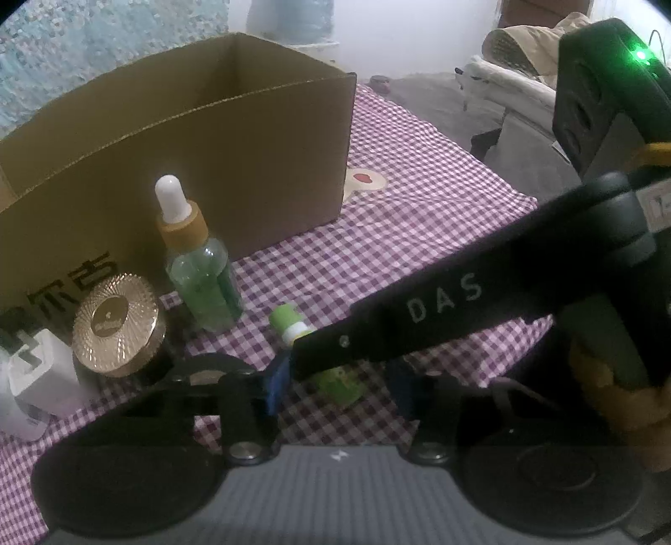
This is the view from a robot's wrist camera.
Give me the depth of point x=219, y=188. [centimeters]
Maybe 16.1cm.
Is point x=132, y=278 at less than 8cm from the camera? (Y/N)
N
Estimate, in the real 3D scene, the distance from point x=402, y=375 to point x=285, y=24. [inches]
Best guess: 62.2in.
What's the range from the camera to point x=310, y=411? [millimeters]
Close to 169mm.
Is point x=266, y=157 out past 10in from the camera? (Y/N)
N
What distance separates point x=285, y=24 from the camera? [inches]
I'd estimate 41.5in.
